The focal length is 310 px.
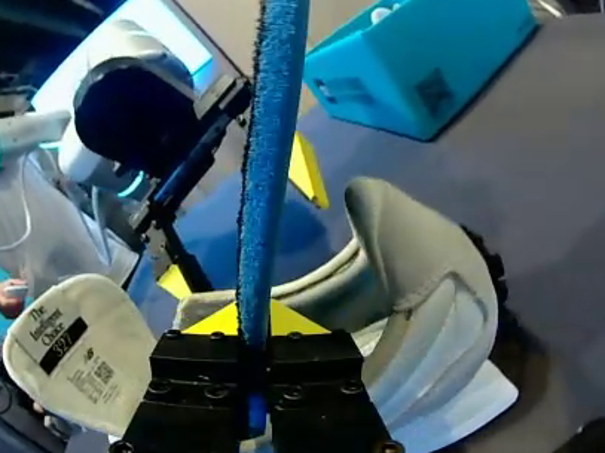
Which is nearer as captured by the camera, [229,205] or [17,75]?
[229,205]

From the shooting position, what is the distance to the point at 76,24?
3.363 metres

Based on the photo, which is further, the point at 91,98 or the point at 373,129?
the point at 373,129

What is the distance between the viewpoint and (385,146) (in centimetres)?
38.8

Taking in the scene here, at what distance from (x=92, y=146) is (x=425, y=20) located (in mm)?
338

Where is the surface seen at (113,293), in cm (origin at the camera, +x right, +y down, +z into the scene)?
(-9.3, 3.7, 13.5)

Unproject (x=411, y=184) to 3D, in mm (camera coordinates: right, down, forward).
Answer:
(109, -39, 297)

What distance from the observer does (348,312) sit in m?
0.158

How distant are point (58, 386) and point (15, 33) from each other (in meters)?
5.604

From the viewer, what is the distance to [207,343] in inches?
3.25

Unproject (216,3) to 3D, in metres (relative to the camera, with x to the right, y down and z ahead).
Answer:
(-0.501, -1.386, 1.539)

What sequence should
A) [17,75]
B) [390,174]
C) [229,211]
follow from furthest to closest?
[17,75]
[229,211]
[390,174]

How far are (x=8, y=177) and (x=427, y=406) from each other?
0.946 meters

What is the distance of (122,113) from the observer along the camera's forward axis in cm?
16.4

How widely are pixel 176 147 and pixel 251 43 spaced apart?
72.92 inches

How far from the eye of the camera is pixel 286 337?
8.9cm

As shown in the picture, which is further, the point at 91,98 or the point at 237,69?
the point at 237,69

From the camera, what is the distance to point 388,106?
0.342 metres

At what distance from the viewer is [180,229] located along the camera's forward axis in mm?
821

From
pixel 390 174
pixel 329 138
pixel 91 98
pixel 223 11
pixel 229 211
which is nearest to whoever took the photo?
pixel 91 98

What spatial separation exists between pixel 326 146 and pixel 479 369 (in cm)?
47.1

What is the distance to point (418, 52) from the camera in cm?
27.9

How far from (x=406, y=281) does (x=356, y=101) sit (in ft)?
1.289
